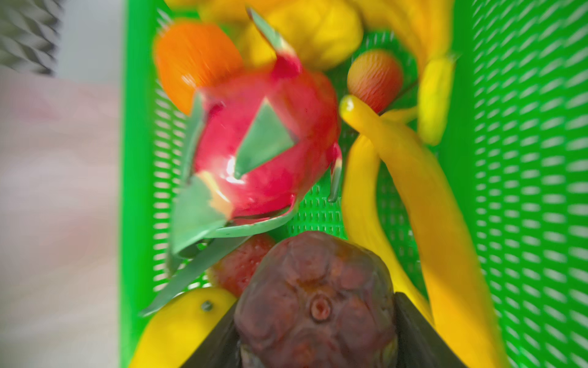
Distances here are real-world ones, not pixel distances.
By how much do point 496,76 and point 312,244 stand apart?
13.9 centimetres

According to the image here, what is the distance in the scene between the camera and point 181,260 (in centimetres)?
16.3

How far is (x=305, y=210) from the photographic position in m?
0.196

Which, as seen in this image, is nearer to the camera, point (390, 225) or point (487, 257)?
point (487, 257)

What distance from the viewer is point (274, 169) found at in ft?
0.382

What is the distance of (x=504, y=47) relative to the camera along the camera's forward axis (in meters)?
0.113

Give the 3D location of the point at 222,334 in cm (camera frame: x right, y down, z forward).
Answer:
(-3.0, 4.3, 6.6)

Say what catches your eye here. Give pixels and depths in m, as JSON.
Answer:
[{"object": "dark ball", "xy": [318, 303], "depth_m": 0.068}]

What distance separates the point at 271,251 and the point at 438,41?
134 mm

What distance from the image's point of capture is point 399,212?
16.7 centimetres

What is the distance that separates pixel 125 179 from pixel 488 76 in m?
0.250

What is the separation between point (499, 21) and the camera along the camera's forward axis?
4.52 inches

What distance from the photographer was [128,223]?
0.148 meters

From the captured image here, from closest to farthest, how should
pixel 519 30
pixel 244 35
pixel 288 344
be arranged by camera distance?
pixel 288 344
pixel 519 30
pixel 244 35

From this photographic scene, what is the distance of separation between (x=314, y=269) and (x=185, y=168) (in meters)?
0.101

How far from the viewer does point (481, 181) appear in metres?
0.131

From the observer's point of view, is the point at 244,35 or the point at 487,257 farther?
the point at 244,35

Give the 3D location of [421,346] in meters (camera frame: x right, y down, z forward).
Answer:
(0.033, 0.044, 0.063)
